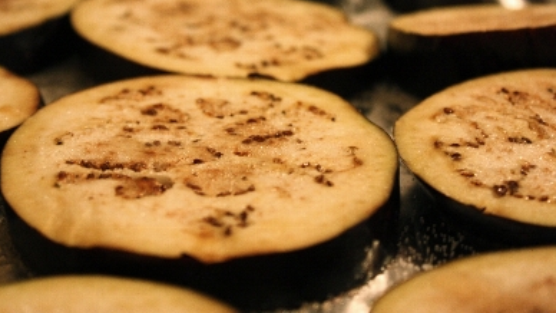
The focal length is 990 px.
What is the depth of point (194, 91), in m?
0.24
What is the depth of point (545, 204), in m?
0.20
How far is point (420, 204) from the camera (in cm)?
22.4
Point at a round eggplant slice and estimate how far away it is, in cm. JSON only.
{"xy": [221, 32], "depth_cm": 28.0}
